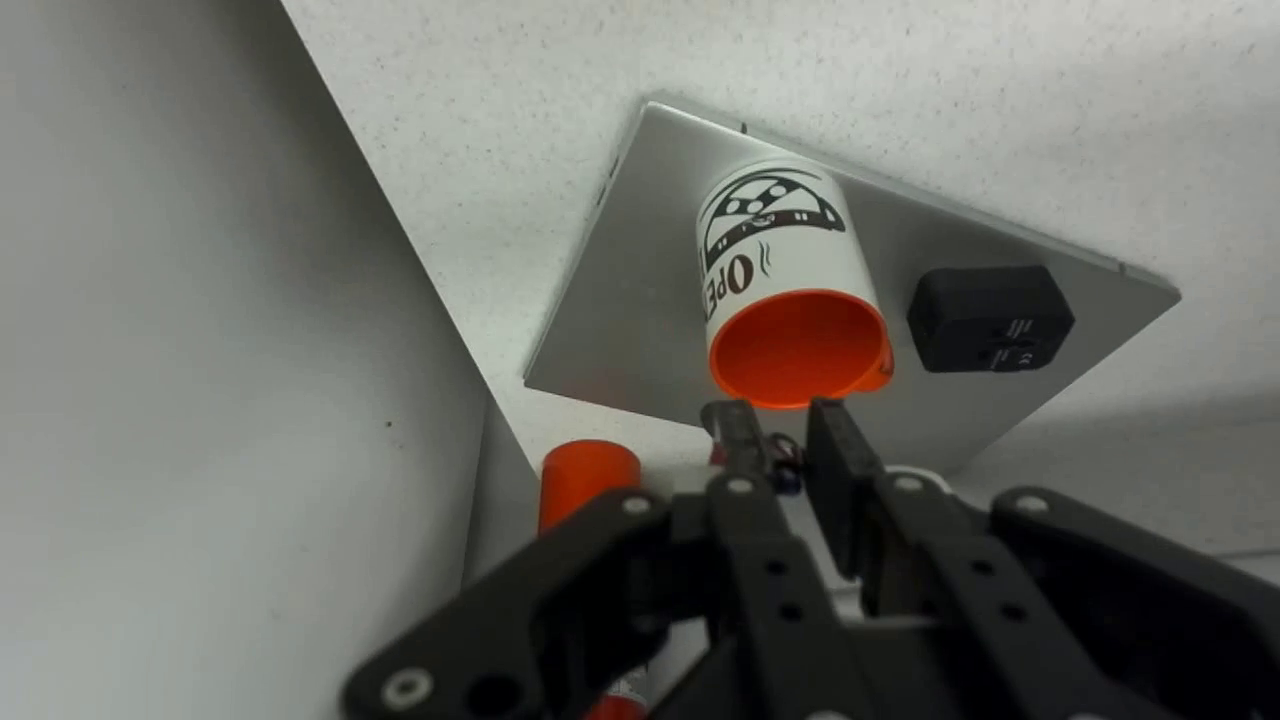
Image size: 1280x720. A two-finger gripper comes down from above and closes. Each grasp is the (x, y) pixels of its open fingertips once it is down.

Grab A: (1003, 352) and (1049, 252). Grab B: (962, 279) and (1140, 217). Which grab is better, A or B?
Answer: A

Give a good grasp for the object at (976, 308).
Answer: [[904, 334], [1063, 279]]

